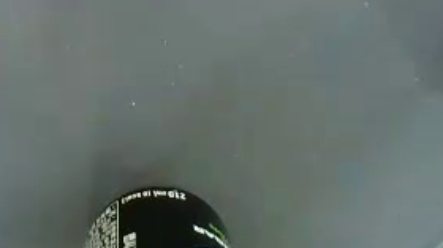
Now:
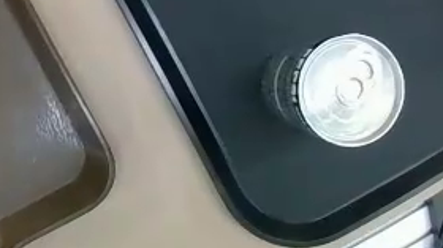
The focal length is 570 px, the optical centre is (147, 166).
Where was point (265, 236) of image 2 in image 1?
out of view
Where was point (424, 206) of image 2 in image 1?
hidden
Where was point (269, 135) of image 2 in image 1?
out of view
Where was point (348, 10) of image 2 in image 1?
[222, 91]
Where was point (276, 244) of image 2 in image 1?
out of view
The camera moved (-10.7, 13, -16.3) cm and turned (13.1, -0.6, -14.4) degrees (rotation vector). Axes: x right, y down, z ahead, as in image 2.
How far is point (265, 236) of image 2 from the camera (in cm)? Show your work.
Match in image 1: out of view, so can't triangulate
Depth ≈ 37.5 cm
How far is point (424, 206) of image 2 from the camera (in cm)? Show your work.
Match in image 1: hidden, so can't triangulate
Depth ≈ 52.6 cm
